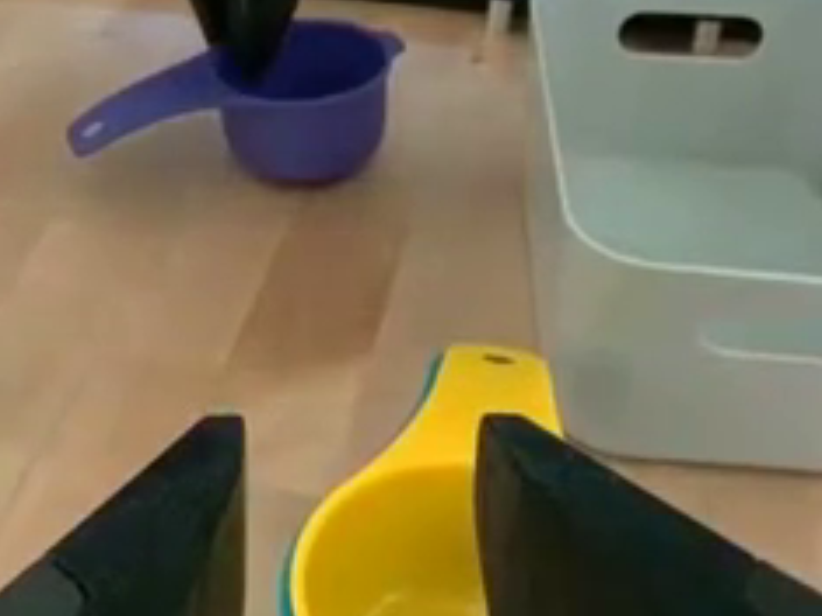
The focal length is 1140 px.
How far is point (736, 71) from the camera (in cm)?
47.0
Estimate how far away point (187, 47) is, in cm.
60.1
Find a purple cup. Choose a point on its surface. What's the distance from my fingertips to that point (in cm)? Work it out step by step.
Where the fingertips would meet: pixel (356, 458), depth ≈ 11.0 cm
Purple cup: pixel (306, 120), depth ≈ 46.1 cm
Forward = object depth - fingertip depth = 46.1 - 11.0 = 35.1 cm
Right of the fingertips ≈ 1.2 cm
Down from the fingertips ≈ -7.6 cm
Total distance = sqrt(forward^2 + right^2 + down^2) = sqrt(35.1^2 + 1.2^2 + (-7.6)^2) = 35.9 cm
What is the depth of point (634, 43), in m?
0.52
